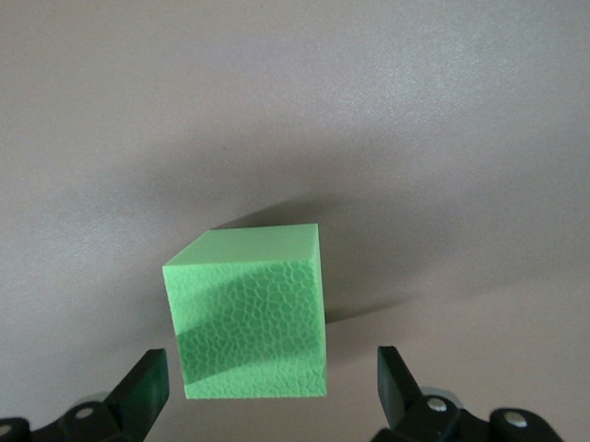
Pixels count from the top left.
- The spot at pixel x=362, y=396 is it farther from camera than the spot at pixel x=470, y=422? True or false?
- true
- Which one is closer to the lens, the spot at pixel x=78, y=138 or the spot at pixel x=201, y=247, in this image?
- the spot at pixel x=201, y=247
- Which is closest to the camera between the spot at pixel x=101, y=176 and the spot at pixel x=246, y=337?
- the spot at pixel x=246, y=337
